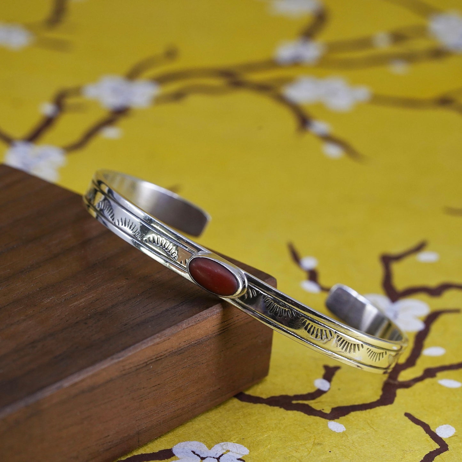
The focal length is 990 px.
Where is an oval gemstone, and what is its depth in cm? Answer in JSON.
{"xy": [213, 277], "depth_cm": 16.7}
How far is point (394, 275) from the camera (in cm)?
22.2
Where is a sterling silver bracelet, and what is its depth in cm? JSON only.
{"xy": [233, 283], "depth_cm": 16.6}
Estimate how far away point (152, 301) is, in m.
0.170
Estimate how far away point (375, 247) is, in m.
0.232
